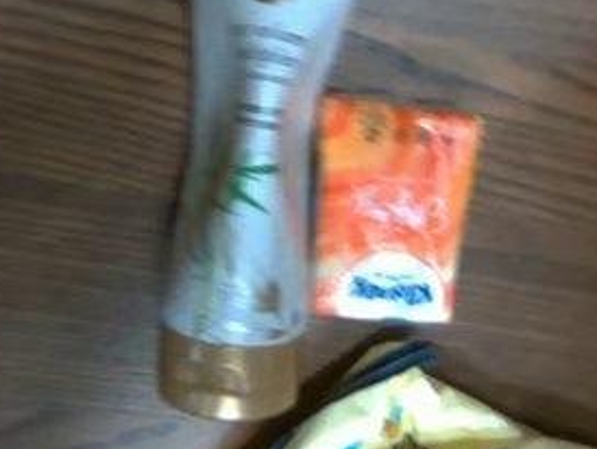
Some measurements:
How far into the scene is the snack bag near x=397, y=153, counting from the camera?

22.6cm.

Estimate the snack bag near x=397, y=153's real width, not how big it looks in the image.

4.7cm.

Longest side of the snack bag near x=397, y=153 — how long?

7.2cm.

